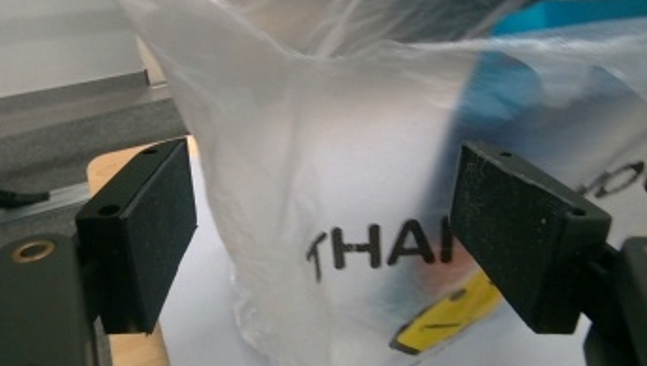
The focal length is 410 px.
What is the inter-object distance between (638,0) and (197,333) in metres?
0.36

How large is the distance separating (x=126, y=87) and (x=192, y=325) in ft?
5.34

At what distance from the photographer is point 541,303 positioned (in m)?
0.08

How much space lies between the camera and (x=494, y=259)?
98 millimetres

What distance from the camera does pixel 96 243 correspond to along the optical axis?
72mm

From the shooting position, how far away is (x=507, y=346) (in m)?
0.35

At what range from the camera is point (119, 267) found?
0.242 ft

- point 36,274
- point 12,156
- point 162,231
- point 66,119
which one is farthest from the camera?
point 66,119

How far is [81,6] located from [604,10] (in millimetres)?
1644

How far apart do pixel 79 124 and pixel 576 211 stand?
1.74m

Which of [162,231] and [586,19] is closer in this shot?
[162,231]

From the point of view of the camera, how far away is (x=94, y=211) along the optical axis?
0.236 ft

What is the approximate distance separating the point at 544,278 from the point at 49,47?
178.6cm

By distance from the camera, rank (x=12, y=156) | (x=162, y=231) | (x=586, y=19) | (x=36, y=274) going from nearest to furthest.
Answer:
1. (x=36, y=274)
2. (x=162, y=231)
3. (x=586, y=19)
4. (x=12, y=156)

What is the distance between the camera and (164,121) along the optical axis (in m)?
1.58

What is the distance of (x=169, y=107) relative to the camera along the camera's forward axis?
163.9cm

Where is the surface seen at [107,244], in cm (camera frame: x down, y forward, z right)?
(1.1, 7.2, -3.9)

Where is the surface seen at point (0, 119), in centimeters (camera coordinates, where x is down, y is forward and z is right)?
(-24.2, 145.1, -122.4)

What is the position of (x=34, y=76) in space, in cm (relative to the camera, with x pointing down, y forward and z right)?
(-40.7, 146.1, -109.8)

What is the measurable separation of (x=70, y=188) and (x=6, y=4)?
661 mm

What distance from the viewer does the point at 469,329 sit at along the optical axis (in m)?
0.35

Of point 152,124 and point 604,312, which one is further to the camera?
point 152,124

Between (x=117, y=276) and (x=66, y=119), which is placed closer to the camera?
(x=117, y=276)
